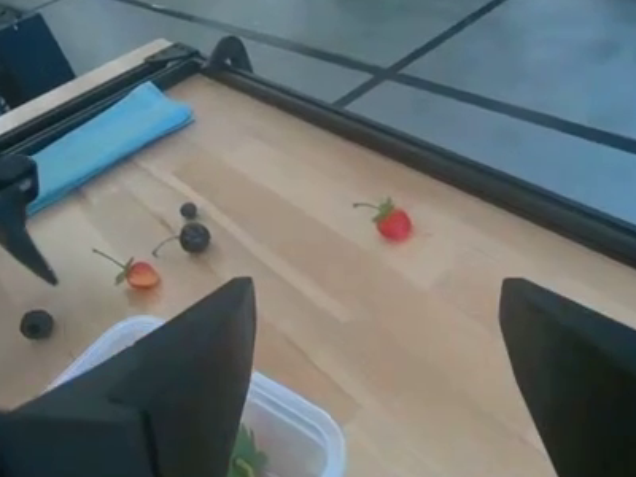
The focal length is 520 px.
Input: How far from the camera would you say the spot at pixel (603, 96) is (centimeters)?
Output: about 208.1 cm
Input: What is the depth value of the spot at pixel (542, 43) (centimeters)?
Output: about 249.2 cm
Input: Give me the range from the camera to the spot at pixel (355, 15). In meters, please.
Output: about 3.210 m
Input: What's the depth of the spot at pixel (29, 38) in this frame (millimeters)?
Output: about 2334 mm
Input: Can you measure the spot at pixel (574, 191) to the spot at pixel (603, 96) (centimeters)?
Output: about 65.8 cm
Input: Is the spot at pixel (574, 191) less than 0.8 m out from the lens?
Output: nope
